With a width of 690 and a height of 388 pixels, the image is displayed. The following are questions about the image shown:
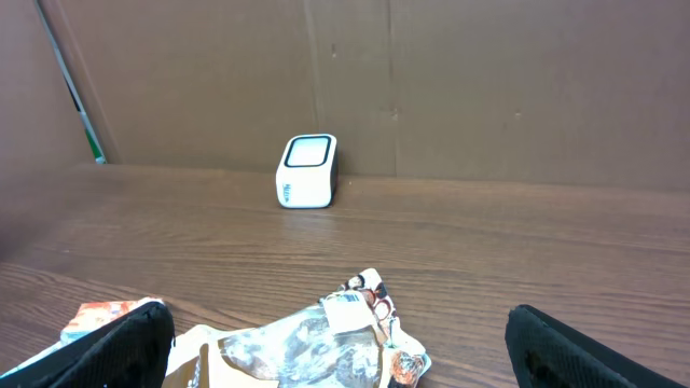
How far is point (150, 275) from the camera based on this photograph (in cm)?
44.3

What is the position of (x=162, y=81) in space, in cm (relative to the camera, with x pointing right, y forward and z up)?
(-40.4, 78.2, 25.0)

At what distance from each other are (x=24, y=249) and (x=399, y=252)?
57.8 cm

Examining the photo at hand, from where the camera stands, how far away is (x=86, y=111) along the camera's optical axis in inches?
37.11

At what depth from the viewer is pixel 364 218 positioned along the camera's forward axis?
52.0 centimetres

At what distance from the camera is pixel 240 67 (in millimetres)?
681

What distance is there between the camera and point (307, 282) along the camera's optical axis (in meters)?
0.398

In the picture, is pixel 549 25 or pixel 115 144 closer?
pixel 549 25

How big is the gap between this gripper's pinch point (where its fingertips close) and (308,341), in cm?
22.2

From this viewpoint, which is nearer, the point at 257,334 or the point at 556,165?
the point at 257,334

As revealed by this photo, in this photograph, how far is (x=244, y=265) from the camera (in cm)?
44.1

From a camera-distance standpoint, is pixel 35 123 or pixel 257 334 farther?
pixel 35 123

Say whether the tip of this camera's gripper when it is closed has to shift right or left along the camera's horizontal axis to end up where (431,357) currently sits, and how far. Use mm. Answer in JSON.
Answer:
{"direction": "right", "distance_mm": 76}

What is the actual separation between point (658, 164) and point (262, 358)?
582mm

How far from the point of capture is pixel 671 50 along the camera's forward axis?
1.431 ft

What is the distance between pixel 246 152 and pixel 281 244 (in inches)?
14.04

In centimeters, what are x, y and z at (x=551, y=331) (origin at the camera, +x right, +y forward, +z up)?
(4.6, 7.6, -3.0)

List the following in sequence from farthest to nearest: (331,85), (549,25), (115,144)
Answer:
(115,144), (331,85), (549,25)

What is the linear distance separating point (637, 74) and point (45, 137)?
50.10 inches

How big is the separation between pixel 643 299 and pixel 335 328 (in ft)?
0.951

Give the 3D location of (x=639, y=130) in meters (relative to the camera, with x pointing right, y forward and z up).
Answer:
(0.416, 0.484, 0.086)

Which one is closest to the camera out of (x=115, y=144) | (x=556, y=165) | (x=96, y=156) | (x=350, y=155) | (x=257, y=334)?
(x=257, y=334)

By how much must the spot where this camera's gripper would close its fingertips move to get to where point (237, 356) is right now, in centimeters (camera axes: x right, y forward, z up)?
(-8.2, 18.1, -9.5)

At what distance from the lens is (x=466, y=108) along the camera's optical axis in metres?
0.556

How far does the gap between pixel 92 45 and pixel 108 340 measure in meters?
1.006

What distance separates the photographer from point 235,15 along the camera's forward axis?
2.094ft

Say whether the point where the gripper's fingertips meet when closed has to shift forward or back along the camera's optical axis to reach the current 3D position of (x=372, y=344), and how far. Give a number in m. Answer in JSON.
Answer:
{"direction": "forward", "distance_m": 0.181}
